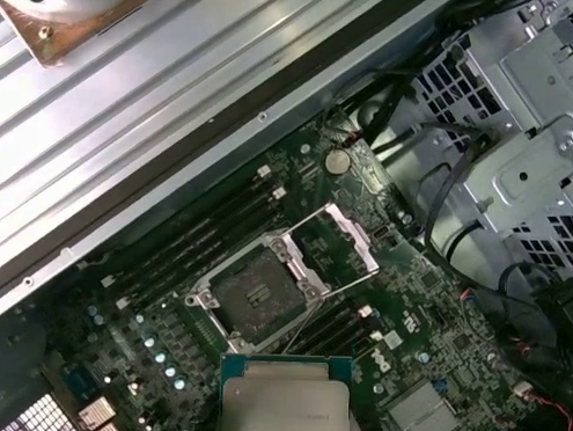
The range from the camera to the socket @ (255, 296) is 37 cm.
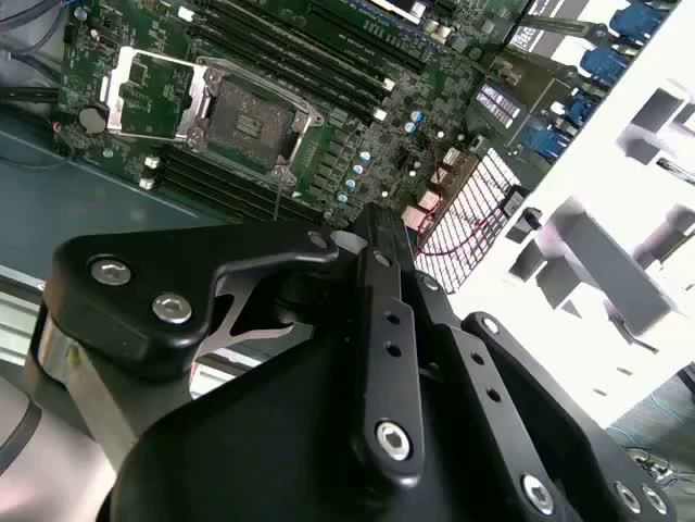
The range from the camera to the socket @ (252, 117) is 33 cm.
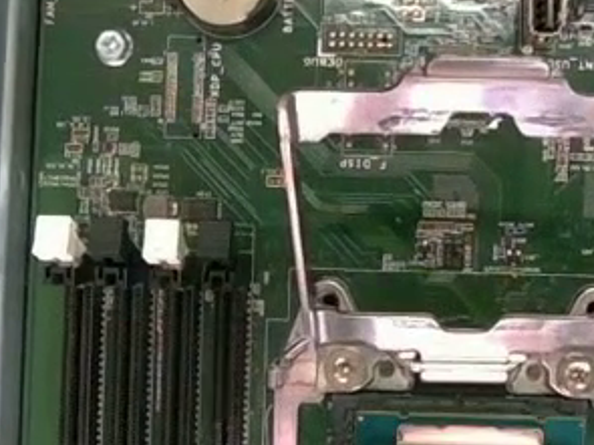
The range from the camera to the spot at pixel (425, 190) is 16 cm.
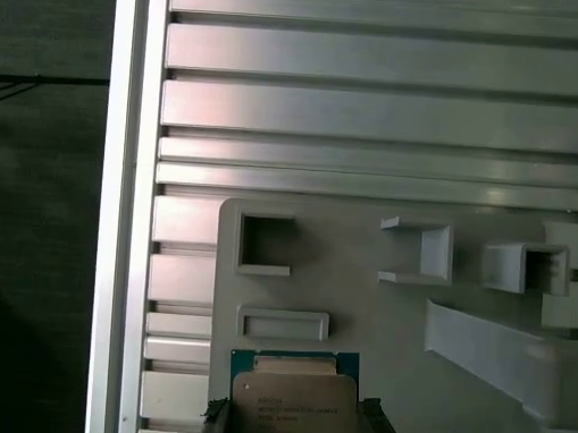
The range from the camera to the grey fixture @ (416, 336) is 30 cm.
